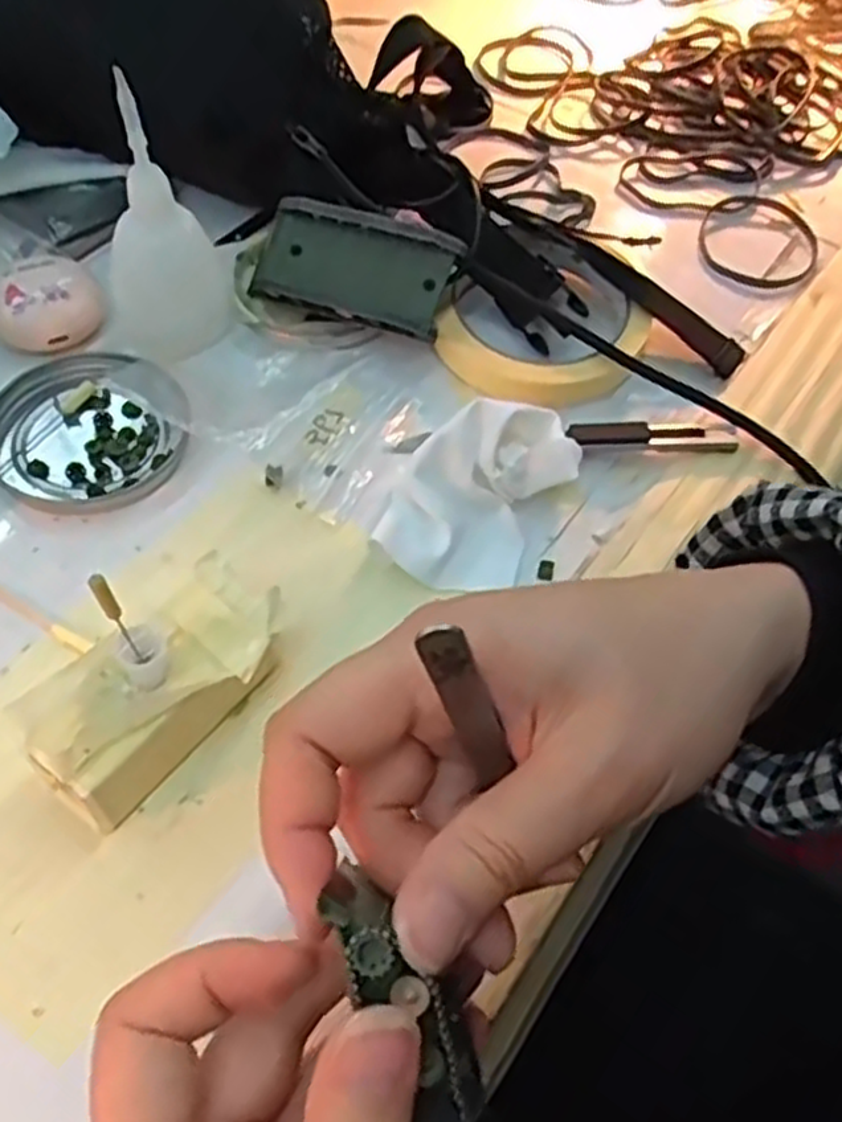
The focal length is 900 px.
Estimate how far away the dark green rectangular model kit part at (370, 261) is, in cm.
39.1
